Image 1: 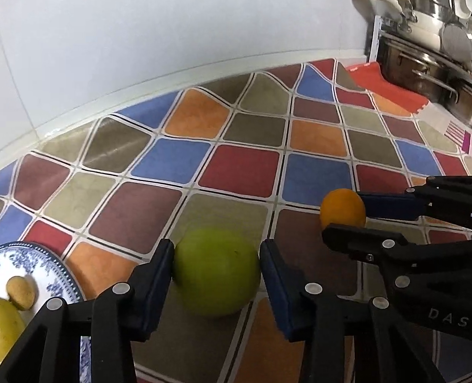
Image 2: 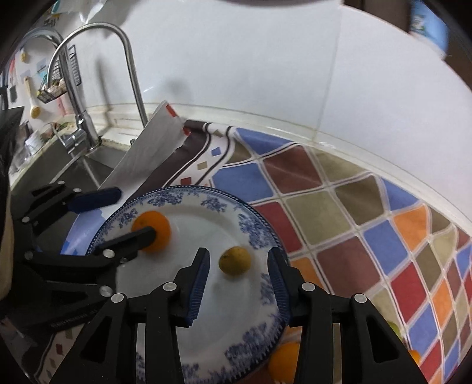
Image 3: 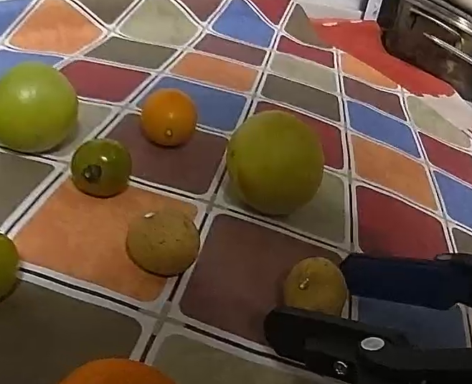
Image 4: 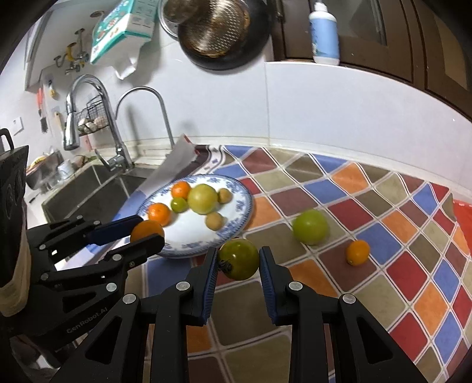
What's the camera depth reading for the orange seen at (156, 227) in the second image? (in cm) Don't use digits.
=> sixteen centimetres
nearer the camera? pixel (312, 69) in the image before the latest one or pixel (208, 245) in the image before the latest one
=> pixel (208, 245) in the image before the latest one
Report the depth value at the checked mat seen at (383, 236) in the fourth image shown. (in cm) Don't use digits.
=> twenty-three centimetres
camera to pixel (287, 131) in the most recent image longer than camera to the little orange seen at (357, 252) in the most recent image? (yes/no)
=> yes
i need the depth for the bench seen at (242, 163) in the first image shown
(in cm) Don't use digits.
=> twenty-three centimetres
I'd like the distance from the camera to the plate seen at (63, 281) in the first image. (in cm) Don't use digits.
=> thirteen centimetres
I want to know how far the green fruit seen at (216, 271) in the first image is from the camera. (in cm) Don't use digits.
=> ten centimetres
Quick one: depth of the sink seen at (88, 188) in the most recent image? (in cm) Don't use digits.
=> fifty-three centimetres
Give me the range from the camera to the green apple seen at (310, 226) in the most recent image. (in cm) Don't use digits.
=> twenty-two centimetres
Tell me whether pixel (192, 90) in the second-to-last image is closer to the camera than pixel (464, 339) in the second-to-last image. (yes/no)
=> no
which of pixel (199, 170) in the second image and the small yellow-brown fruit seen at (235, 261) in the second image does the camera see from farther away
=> pixel (199, 170) in the second image
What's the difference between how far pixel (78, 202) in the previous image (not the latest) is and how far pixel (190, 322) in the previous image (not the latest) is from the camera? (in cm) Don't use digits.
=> four centimetres
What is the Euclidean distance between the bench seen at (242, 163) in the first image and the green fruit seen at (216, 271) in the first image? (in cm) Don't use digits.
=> fifteen centimetres
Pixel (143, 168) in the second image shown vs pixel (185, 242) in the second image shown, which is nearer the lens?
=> pixel (185, 242) in the second image shown
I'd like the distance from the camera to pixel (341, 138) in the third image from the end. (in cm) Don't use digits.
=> twenty-one centimetres
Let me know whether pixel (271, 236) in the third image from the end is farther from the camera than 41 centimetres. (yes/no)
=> no
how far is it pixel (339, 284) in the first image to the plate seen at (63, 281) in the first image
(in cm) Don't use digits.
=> twenty centimetres
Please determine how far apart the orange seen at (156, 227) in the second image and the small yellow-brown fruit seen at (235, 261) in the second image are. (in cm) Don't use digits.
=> eight centimetres
